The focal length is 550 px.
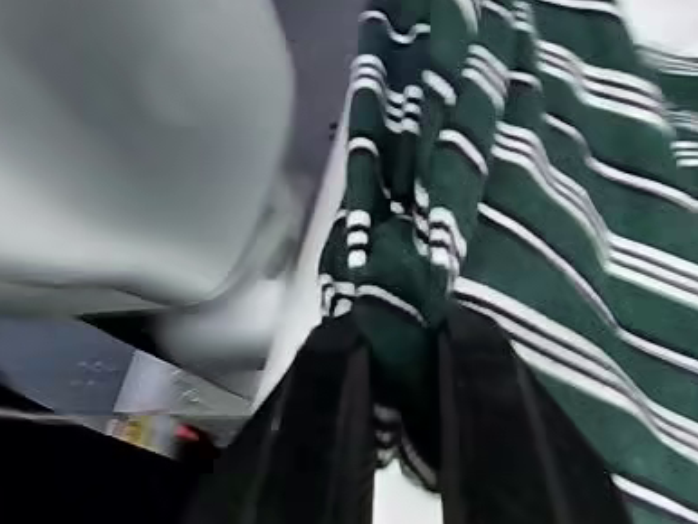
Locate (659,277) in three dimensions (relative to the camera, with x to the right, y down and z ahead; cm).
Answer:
(9.3, 0.5, 15.3)

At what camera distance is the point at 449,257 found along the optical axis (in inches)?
3.73

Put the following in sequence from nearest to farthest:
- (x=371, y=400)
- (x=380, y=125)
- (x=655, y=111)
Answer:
1. (x=371, y=400)
2. (x=380, y=125)
3. (x=655, y=111)

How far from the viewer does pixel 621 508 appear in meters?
0.058

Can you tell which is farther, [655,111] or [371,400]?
[655,111]

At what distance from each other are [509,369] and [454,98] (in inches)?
2.56

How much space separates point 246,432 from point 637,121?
0.556ft

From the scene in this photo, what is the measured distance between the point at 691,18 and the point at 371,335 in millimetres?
249

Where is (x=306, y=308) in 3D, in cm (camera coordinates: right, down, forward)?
(-1.8, 2.1, 25.2)

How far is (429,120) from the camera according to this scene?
0.109 m

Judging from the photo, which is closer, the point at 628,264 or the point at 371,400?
the point at 371,400

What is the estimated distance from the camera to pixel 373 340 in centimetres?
8.6

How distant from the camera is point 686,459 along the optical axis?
140mm

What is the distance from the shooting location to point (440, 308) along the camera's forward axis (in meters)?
0.089

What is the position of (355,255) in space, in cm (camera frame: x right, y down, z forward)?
(0.1, -0.1, 9.8)

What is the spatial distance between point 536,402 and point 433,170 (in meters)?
0.051

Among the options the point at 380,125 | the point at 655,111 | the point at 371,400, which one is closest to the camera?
the point at 371,400

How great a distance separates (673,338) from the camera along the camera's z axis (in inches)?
5.82

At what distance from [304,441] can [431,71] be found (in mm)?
85

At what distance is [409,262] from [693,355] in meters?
0.105

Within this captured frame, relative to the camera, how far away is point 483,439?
6.3 centimetres

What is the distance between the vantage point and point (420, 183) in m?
0.104
